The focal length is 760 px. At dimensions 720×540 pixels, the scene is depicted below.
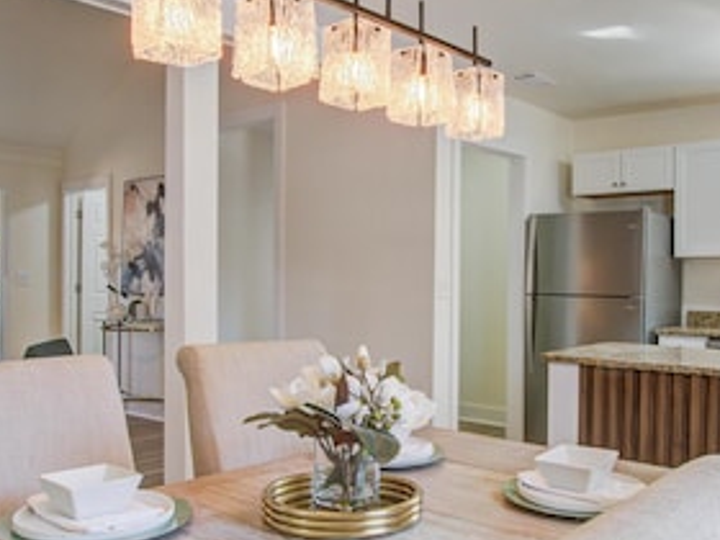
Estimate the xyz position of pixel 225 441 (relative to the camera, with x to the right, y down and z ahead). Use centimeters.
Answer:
(-34, 44, 200)

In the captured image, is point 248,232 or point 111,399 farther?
point 248,232

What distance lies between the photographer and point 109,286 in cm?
714

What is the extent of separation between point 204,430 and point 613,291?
3345 mm

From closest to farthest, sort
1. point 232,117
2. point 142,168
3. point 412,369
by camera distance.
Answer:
point 412,369
point 232,117
point 142,168

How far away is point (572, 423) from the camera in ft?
9.73

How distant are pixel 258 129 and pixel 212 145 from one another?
291 centimetres

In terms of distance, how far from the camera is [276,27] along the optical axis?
5.72 ft

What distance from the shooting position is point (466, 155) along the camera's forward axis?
586 cm

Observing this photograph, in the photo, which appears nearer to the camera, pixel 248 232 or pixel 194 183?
pixel 194 183

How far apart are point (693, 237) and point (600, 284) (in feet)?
2.25

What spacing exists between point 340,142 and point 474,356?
214 cm

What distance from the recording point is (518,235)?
199 inches

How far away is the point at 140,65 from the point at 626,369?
17.4 feet

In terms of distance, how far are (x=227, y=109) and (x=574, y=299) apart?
2851 millimetres

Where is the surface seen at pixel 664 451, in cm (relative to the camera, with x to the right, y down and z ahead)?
(112, 67, 269)

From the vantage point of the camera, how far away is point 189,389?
2016 mm

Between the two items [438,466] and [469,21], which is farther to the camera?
[469,21]

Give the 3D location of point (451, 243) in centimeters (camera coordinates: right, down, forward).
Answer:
(55, -16, 447)

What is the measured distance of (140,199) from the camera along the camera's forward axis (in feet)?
22.1

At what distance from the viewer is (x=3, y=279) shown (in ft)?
24.8

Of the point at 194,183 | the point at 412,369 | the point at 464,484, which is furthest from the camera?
the point at 412,369

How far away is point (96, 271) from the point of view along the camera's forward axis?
7.62m
